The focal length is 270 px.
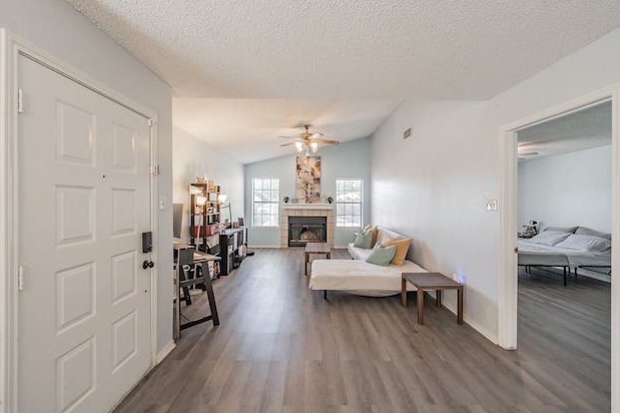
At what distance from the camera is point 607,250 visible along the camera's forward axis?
4.62 meters

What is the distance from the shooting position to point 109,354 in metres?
1.77

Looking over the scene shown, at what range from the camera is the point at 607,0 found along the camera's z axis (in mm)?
1400

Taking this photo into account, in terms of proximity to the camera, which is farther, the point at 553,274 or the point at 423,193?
the point at 553,274

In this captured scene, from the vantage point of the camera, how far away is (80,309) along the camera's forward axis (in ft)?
5.07

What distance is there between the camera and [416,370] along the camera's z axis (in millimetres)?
2238

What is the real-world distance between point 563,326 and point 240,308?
12.2ft

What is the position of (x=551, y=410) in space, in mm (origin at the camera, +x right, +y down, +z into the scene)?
(1604, 1353, 1818)

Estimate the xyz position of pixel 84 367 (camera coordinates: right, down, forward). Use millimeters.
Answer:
(-1322, 942, 1586)

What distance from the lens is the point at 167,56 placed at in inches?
76.5

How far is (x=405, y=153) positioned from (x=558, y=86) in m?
3.14

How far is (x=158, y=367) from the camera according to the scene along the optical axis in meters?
2.24

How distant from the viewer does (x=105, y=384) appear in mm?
1737

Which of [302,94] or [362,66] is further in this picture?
[302,94]

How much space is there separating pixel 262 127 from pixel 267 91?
258 cm

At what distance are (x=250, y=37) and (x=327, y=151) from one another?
668 cm

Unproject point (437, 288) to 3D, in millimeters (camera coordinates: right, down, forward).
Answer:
(1452, 930, 3100)

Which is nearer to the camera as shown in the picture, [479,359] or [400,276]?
[479,359]

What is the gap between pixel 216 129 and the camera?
4.62 metres

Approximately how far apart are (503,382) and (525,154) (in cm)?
564

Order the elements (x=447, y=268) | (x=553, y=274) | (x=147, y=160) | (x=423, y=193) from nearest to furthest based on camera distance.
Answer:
(x=147, y=160)
(x=447, y=268)
(x=423, y=193)
(x=553, y=274)

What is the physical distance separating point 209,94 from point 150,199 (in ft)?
3.83

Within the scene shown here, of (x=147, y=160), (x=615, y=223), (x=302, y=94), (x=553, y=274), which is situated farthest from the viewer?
(x=553, y=274)
